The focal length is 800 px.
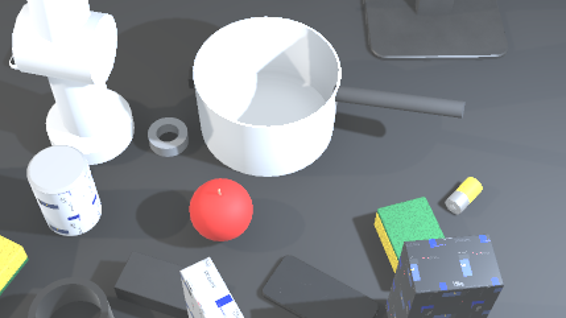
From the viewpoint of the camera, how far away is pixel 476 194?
3.583ft

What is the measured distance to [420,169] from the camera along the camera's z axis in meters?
1.134

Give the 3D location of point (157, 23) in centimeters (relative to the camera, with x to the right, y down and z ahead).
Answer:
(-20.1, -21.8, 129.2)

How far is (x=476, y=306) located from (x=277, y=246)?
287 millimetres

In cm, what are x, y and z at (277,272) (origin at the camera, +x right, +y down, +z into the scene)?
(-0.7, 14.6, 102.8)

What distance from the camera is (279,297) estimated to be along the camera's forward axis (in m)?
1.007

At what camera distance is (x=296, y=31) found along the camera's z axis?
114.9 centimetres

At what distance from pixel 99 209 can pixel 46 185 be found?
0.349 feet

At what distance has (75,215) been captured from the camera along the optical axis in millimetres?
1025

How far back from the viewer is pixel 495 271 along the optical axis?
0.854 m

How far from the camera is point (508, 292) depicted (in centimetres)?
102.5

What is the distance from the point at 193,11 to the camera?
1.309m
